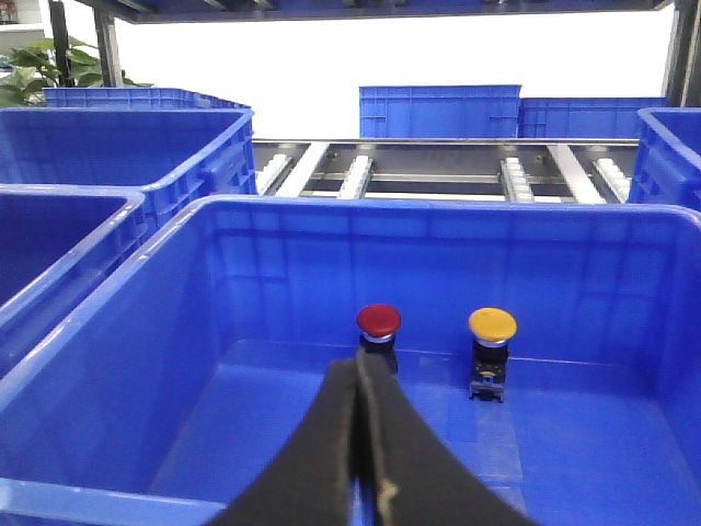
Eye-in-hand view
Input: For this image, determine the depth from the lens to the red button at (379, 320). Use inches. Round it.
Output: 17
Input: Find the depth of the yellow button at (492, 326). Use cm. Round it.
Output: 41
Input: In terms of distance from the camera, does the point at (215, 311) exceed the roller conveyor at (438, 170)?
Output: No.
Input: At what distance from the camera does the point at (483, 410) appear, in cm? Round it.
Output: 42
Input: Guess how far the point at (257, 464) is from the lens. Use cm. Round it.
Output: 39
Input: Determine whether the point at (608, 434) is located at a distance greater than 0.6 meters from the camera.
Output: No.
